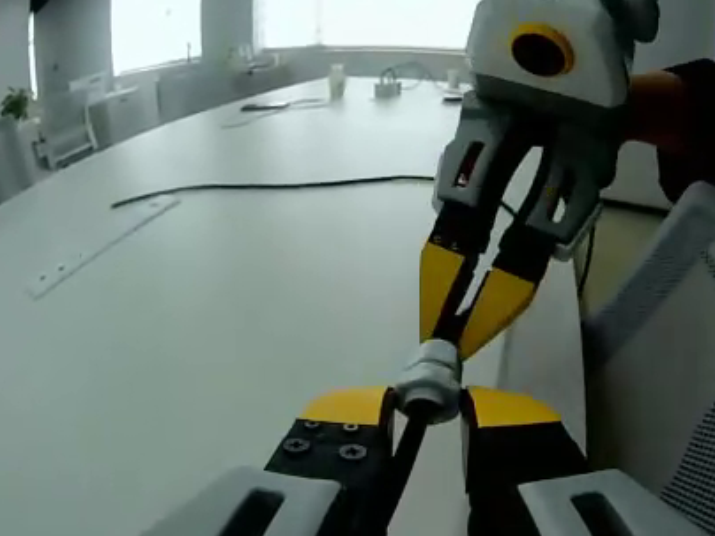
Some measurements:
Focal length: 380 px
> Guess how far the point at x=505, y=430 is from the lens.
8.3 centimetres
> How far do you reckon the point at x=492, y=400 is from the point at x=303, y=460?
5.7 centimetres
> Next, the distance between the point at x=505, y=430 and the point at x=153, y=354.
31.0 centimetres
